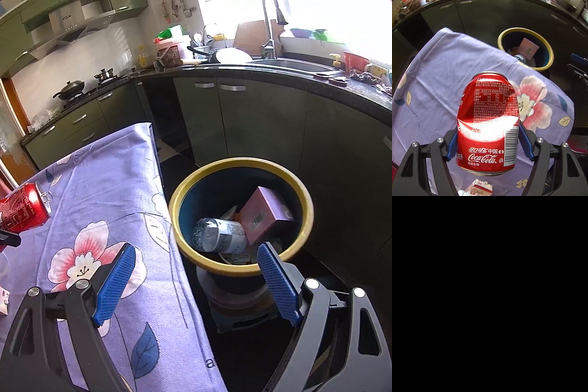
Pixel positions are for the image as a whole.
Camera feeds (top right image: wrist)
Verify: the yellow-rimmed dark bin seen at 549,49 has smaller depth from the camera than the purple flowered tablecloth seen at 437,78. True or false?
False
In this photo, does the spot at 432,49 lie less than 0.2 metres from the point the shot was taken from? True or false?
False
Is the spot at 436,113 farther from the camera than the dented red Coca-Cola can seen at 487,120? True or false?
True
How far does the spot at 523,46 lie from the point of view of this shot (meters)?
0.349
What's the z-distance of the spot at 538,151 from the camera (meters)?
0.060
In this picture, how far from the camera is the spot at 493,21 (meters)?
0.521
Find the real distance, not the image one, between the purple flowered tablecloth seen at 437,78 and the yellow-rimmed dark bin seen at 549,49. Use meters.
0.432
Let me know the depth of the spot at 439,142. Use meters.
0.067
